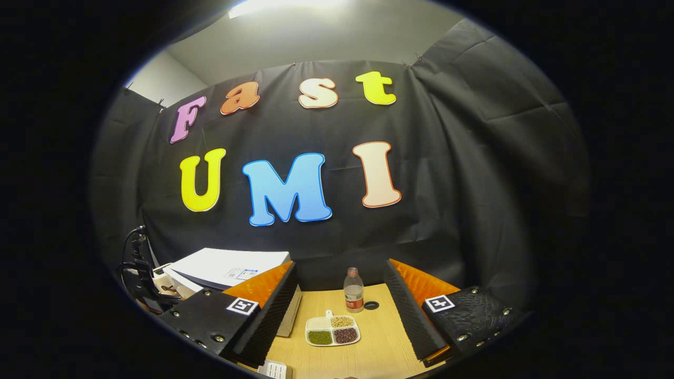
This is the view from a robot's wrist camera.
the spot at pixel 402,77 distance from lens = 0.699 m
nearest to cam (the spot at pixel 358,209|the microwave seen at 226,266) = The microwave seen at 226,266
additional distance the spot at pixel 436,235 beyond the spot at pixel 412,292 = 0.559 m
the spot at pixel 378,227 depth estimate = 0.662 m
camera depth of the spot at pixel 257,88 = 0.627 m
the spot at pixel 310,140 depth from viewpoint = 0.655 m
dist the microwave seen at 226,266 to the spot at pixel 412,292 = 0.537 m
